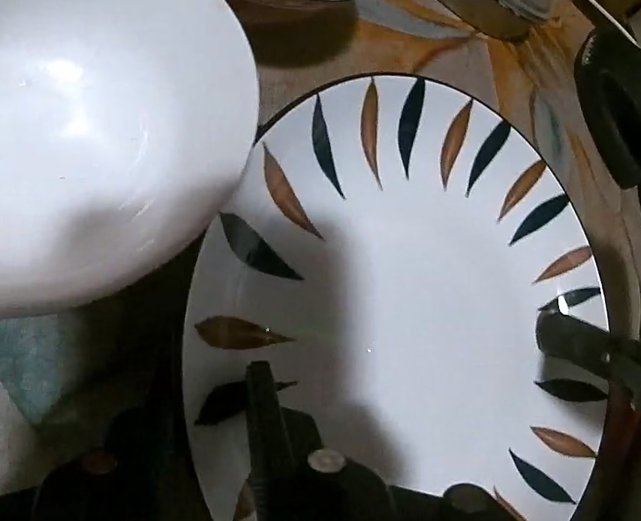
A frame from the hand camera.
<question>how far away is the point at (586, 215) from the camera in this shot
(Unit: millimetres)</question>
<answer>About 267mm from the camera.</answer>
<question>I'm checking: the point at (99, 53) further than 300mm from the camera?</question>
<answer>no</answer>
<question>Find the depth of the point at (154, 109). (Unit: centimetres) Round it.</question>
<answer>11cm or so.</answer>
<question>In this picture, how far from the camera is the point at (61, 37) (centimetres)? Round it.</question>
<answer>Looks like 11cm.</answer>
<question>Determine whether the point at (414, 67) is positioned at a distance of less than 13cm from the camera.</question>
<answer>no</answer>
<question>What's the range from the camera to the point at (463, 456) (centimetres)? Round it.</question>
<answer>That's 17cm.</answer>
